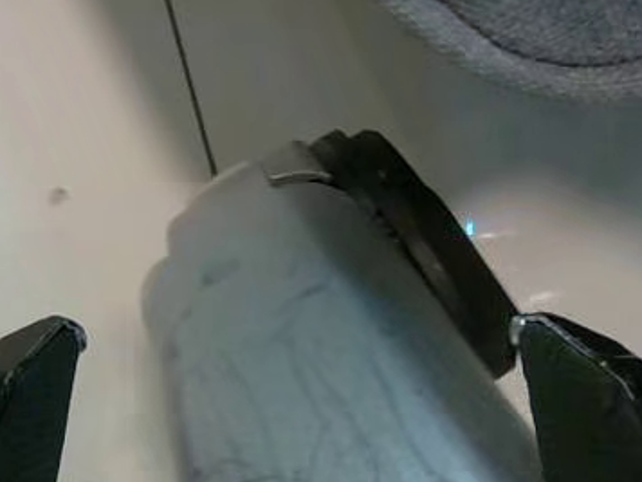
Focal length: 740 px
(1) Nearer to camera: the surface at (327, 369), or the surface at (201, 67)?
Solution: surface at (327, 369)
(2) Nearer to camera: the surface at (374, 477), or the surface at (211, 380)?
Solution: surface at (374, 477)
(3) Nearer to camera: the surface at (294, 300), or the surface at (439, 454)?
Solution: surface at (439, 454)
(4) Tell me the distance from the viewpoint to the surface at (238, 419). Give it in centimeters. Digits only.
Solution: 13.4
